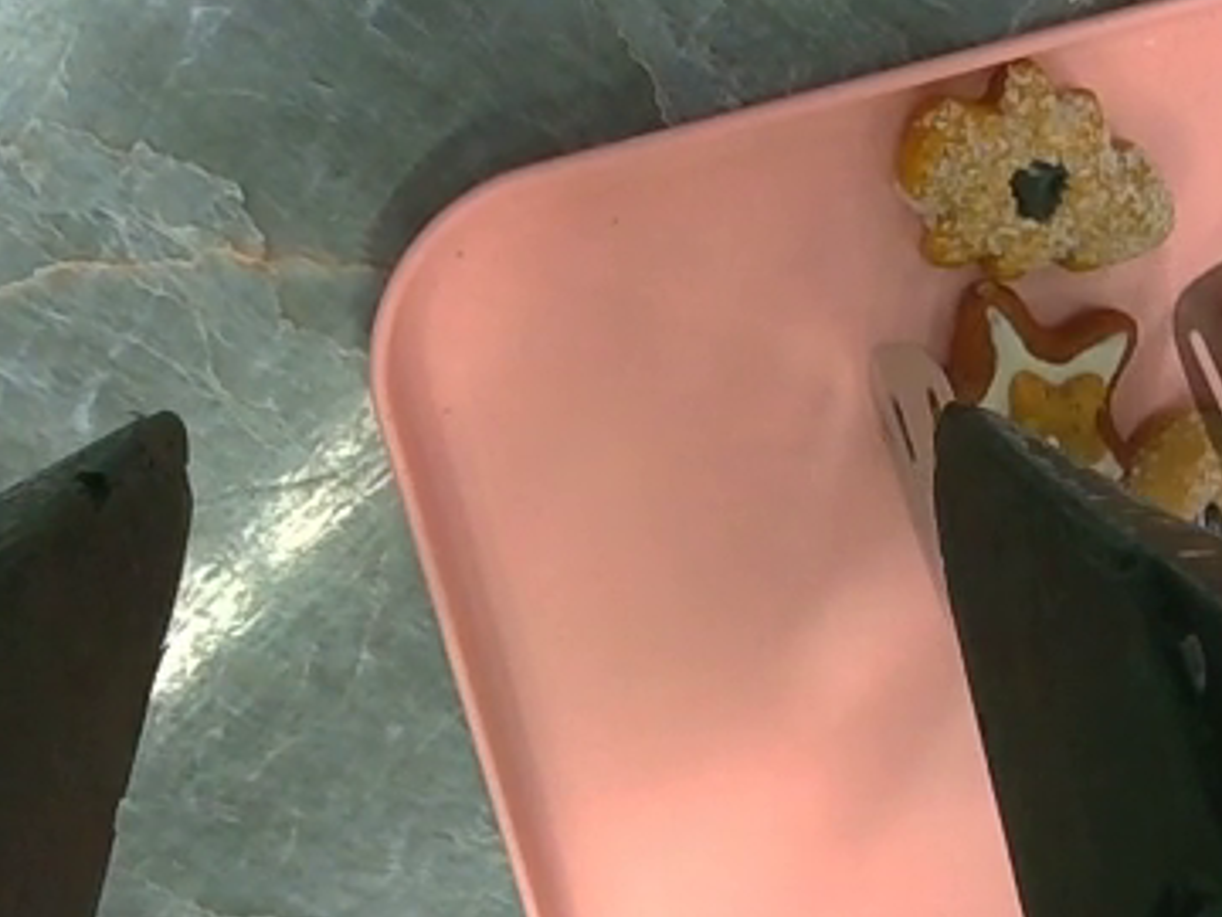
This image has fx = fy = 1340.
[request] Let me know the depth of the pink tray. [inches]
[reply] From the lens, the pink tray is about 10.2 inches away.
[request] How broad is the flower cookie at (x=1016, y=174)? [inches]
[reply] For the flower cookie at (x=1016, y=174), the width is 1.5 inches.
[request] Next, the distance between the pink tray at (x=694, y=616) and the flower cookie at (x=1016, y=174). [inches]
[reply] The distance separating the pink tray at (x=694, y=616) and the flower cookie at (x=1016, y=174) is roughly 4.1 inches.
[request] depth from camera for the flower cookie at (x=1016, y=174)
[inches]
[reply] Looking through the camera, the flower cookie at (x=1016, y=174) is about 9.2 inches away.
